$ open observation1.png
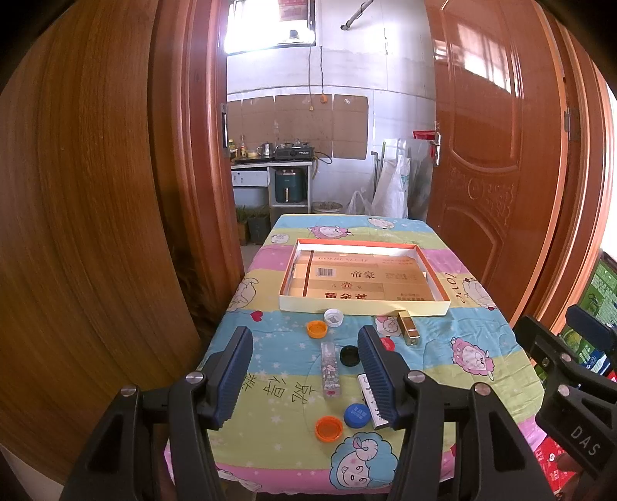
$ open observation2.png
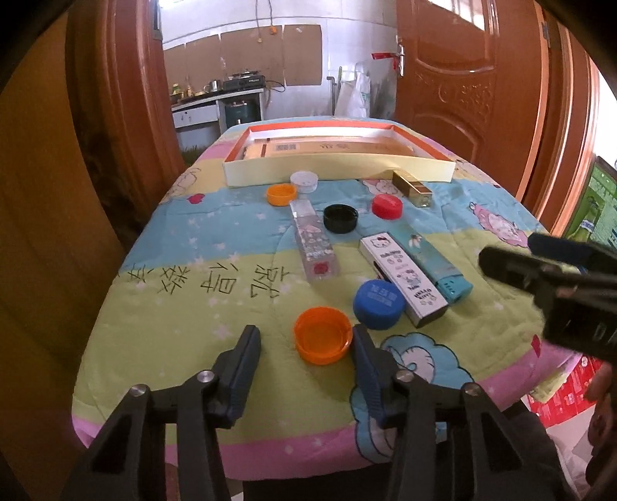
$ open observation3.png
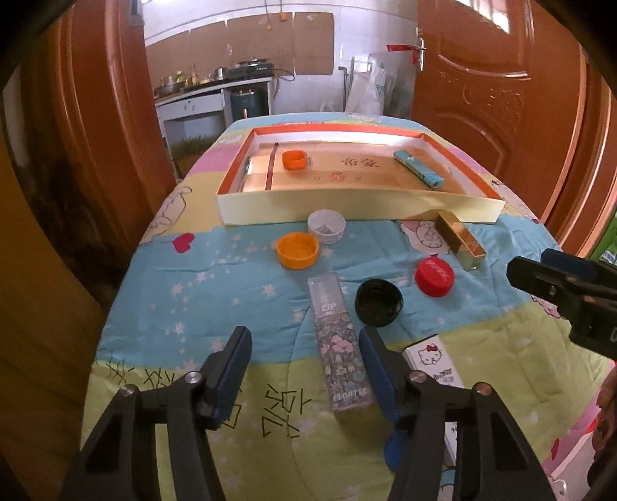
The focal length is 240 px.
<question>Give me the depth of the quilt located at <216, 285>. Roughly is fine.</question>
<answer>Approximately 16 cm.</answer>
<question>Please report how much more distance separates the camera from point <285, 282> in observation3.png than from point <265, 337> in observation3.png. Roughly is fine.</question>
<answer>Approximately 3 cm.</answer>
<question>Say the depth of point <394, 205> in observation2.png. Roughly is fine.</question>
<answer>Approximately 20 cm.</answer>
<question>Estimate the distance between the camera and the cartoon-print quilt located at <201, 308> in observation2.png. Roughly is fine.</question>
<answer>Approximately 14 cm.</answer>
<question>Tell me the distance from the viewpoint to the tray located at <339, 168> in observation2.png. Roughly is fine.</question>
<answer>Approximately 26 cm.</answer>
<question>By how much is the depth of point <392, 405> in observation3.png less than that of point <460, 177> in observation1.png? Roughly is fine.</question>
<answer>77 cm.</answer>
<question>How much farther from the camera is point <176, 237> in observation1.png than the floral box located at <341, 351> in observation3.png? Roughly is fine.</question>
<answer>21 cm.</answer>
